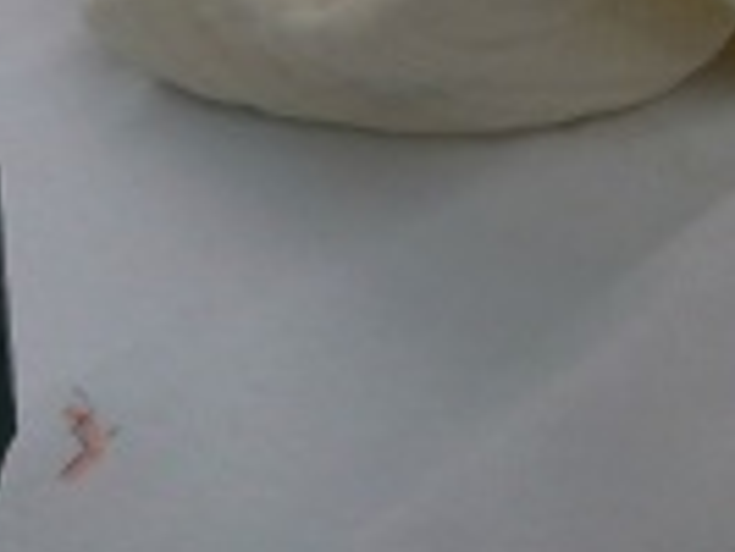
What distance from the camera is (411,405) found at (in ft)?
0.55

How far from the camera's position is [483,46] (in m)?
0.18

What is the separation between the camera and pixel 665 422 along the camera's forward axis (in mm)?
167

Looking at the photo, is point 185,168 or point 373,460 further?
point 185,168

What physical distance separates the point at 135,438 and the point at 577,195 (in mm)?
77

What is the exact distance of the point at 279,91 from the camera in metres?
0.19

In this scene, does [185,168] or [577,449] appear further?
[185,168]

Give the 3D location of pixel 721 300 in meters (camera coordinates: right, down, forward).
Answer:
(0.051, 0.003, 0.178)

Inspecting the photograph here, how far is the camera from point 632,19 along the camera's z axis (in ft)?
0.61

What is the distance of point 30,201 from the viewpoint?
0.18 meters

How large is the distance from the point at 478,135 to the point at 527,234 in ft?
0.07

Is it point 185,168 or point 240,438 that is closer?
point 240,438

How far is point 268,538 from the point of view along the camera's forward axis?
15.6 cm

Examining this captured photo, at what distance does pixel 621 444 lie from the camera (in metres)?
0.17

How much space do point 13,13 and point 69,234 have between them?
0.05 m

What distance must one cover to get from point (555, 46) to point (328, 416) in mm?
67

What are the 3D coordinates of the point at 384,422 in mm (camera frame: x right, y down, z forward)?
(2, 20, 166)

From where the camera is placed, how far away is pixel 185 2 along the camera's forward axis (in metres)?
0.19

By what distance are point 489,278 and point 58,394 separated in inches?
2.53

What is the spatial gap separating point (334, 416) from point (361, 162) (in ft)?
0.15

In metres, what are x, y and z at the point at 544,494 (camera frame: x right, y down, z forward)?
(0.023, 0.028, 0.161)
